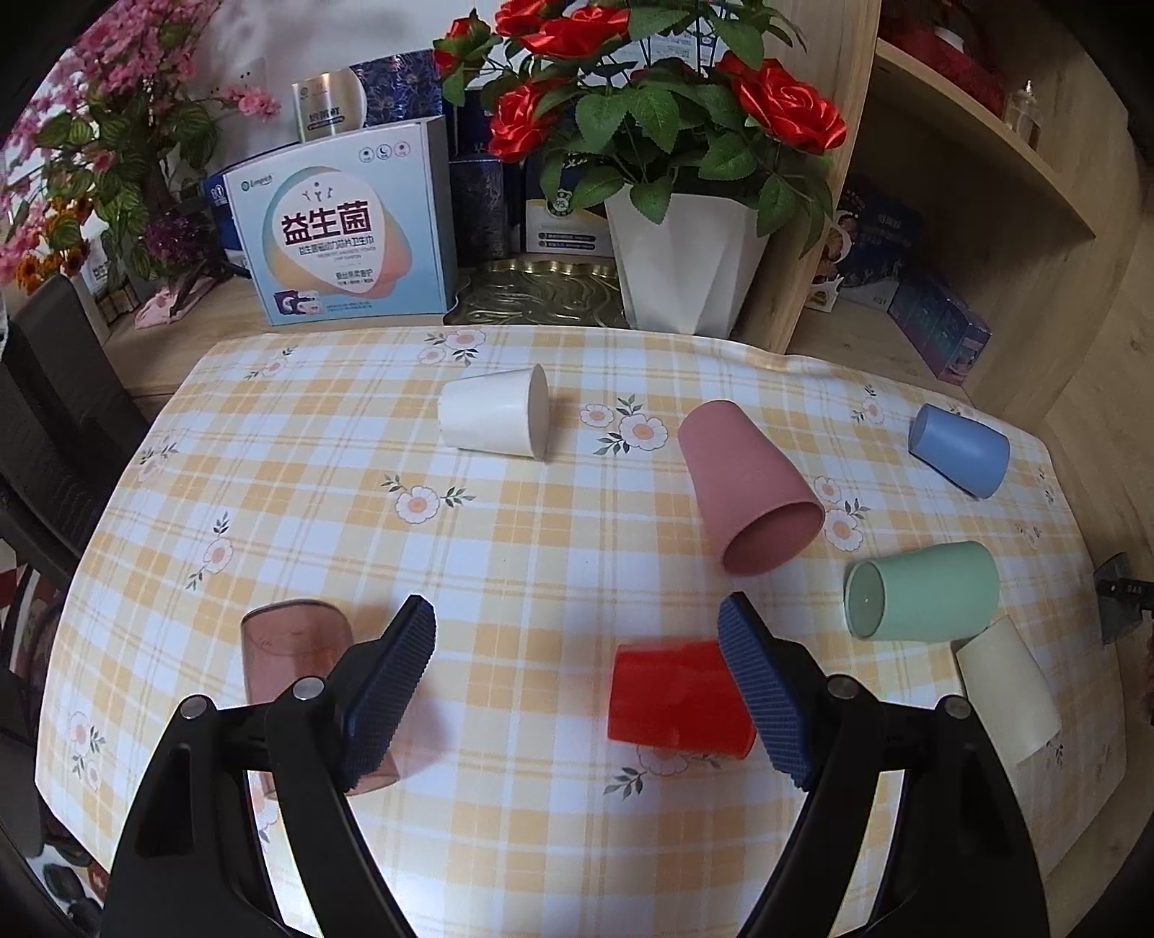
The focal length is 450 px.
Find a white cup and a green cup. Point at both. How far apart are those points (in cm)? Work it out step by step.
White cup: at (498, 412), depth ≈ 27.6 cm
Green cup: at (935, 594), depth ≈ 19.9 cm
Gap across the image ≈ 29.2 cm
Depth gap = 27.6 − 19.9 = 7.7 cm
Total distance = √(gap across the image² + depth gap²) = √(29.2² + 7.7²) = 30.2 cm
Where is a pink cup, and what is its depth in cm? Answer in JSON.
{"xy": [759, 509], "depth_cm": 22.1}
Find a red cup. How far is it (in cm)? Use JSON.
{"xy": [675, 695], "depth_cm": 17.3}
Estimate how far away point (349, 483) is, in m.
0.297
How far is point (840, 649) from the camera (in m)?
0.235
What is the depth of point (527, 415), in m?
0.272
